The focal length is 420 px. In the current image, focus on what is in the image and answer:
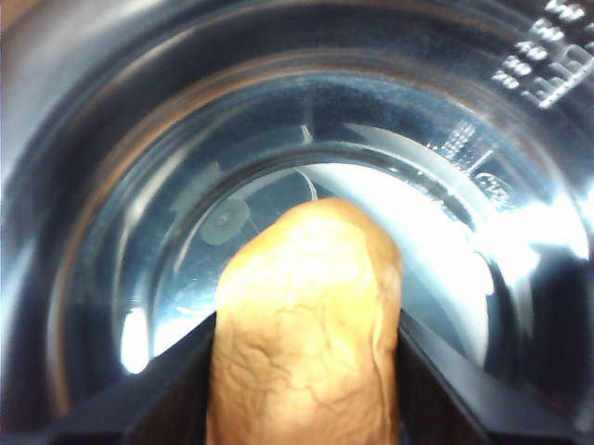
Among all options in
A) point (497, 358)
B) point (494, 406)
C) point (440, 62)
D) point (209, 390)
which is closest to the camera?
point (494, 406)

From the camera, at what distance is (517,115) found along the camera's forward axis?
4.79 inches

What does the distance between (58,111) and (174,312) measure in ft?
0.27

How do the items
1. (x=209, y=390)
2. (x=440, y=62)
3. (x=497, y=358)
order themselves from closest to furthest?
1. (x=209, y=390)
2. (x=440, y=62)
3. (x=497, y=358)

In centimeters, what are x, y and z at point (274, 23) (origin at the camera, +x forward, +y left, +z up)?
(12.3, 0.9, 5.8)

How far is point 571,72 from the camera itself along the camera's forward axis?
0.10m

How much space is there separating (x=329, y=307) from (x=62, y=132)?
0.09 meters

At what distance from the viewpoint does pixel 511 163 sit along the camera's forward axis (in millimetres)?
134

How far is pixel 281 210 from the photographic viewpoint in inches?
6.42

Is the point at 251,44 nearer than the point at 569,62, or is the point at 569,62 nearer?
the point at 569,62

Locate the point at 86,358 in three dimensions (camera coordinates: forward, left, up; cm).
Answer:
(15.0, 7.8, -4.9)

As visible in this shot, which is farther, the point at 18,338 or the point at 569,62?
the point at 18,338

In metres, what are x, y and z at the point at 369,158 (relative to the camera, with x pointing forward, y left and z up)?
(0.160, -0.025, 0.024)

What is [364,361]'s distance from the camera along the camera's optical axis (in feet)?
0.29

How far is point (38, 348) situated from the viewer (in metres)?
0.14

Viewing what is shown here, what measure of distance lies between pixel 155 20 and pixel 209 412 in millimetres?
98

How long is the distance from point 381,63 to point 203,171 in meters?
0.08

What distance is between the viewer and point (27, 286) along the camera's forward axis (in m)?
0.13

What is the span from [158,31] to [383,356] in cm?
10.2

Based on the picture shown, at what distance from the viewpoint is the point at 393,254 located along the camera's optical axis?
0.10m

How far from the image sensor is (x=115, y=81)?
0.401 feet

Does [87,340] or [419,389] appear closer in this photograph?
[419,389]

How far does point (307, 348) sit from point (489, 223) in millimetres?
90
